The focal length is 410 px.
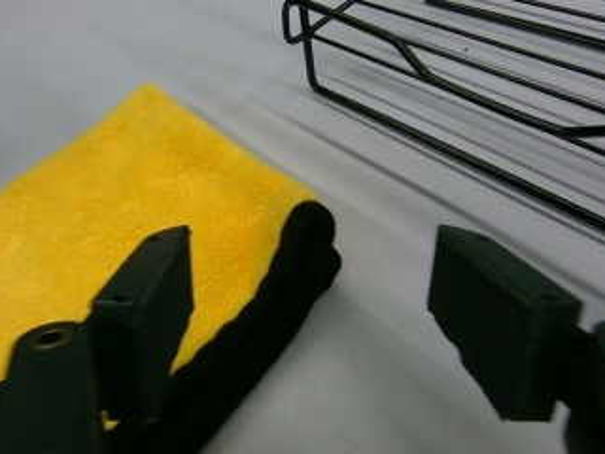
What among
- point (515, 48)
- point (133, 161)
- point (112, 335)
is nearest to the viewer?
point (112, 335)

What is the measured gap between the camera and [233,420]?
0.132 m

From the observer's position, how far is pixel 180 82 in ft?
0.799

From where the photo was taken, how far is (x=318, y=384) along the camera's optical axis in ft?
0.448

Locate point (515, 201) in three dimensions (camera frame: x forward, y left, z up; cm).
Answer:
(17.1, -8.6, 1.0)

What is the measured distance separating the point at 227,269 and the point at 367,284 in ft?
0.174

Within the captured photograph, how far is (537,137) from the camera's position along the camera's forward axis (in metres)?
0.190

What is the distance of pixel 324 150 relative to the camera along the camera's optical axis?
0.198 meters

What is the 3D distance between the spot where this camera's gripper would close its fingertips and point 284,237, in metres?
0.042

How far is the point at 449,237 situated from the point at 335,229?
71mm

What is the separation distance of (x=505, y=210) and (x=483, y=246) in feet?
0.305

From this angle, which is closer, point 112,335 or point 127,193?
point 112,335

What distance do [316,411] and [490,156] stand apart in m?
0.131

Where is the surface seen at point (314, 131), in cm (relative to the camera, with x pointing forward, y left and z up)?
(20.7, -0.6, 4.8)

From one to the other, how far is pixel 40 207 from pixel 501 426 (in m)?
0.199

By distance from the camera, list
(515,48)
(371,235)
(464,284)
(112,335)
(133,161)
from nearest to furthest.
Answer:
(112,335) < (464,284) < (371,235) < (133,161) < (515,48)

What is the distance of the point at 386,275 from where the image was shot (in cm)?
15.8

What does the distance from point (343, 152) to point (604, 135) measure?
0.332 feet

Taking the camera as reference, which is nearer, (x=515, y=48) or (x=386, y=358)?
(x=386, y=358)

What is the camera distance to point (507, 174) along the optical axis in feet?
0.574

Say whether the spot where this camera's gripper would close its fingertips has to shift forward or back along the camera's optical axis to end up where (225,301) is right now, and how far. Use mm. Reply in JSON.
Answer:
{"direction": "forward", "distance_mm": 36}

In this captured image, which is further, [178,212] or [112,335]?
[178,212]

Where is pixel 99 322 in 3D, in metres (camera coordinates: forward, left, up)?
(0.063, 0.032, -0.015)

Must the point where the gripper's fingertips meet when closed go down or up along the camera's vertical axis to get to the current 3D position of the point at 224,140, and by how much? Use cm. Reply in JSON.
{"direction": "up", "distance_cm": 4.7}

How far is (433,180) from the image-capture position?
0.182 meters

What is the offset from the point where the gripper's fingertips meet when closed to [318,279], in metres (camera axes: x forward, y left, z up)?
(0.039, -0.004, -0.013)

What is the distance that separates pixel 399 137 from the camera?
19.9 centimetres
